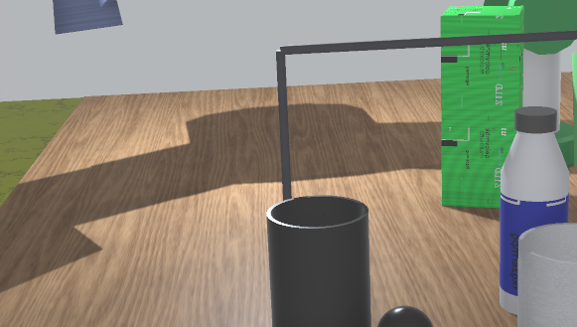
### Distance from camera to the box seen at 479,102: does it exceed 56 cm? Yes or no?
yes

### How far from the camera would you say the mug seen at 320,276 is? (Unit: centimetres) Leave out the unit.
69.9

### Checking: how far is the point at 371,237 from my camera right now? (Unit: centimetres) Leave out the unit.
94.5

### Now determine: the point at 453,295 or the point at 67,216, which is farther from the camera?
point at 67,216

### Does the point at 431,245 sit beyond the 60 cm mark from the camera? Yes or no?
yes

### Does the point at 309,243 lie beyond 28 cm of the camera? Yes or no?
yes

